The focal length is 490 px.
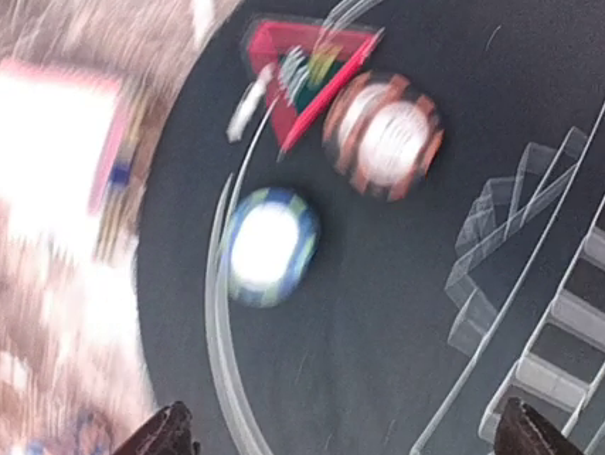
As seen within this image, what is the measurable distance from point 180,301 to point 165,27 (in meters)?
0.15

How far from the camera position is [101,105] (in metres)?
0.22

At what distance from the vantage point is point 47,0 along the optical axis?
266 millimetres

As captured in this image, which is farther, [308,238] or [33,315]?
[33,315]

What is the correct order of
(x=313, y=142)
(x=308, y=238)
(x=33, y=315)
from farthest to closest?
(x=33, y=315), (x=313, y=142), (x=308, y=238)

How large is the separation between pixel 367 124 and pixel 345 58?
0.127 ft

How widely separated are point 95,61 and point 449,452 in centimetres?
29.0

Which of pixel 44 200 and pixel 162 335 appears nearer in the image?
pixel 44 200

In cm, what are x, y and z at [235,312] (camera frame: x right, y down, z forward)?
(-3.3, 4.3, 24.0)

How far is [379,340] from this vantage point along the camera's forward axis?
0.23m

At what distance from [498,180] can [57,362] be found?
0.27 m

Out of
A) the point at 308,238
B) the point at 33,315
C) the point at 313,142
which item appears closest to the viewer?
the point at 308,238

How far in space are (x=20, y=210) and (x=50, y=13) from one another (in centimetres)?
13.3

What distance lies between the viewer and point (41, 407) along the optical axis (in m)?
0.26

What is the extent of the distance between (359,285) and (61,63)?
21.9 cm

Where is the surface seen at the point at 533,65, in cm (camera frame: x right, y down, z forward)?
(11.6, -8.0, 21.5)

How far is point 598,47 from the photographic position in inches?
8.21

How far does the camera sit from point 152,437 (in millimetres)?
82

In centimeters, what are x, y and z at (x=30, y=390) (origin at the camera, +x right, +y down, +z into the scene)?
(-17.2, 10.5, 26.4)

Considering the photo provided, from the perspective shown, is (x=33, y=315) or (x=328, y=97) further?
(x=33, y=315)

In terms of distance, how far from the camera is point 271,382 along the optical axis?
0.776 ft

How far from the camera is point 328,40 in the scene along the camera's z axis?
23.1 cm

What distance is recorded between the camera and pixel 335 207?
23.2 cm
